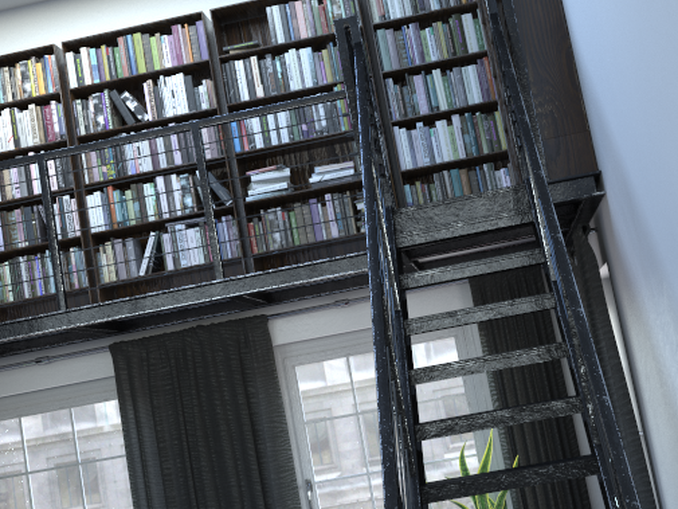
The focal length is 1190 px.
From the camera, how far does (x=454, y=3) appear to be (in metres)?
6.63

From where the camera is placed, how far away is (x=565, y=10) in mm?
4721

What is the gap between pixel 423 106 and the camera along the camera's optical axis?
6596 millimetres

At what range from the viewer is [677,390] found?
3736 mm

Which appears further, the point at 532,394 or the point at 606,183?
the point at 532,394

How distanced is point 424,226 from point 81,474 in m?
3.35

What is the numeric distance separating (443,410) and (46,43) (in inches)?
128

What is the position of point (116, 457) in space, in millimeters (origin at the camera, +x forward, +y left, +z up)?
(7052, 1309, -1189)

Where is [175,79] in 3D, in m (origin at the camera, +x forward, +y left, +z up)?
(6.82, 0.94, 1.00)

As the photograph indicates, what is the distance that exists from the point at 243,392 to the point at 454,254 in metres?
1.42

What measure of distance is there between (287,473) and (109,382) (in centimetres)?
124

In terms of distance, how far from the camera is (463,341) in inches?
268

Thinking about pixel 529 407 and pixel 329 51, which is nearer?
pixel 529 407

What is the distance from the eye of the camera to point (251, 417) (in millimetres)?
6757

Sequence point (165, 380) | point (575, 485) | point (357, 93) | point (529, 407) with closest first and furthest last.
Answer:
point (529, 407) < point (357, 93) < point (575, 485) < point (165, 380)

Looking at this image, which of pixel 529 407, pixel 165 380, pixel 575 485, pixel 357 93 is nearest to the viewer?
pixel 529 407

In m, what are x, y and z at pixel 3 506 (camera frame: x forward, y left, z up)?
(7.14, 1.99, -1.50)

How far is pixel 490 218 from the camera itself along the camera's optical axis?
4523mm

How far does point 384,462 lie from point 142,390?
4013 mm

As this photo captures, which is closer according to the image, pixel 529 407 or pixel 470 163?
pixel 529 407

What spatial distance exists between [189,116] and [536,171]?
3355mm

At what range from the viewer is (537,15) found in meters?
4.79

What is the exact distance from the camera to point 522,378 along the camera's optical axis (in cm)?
656
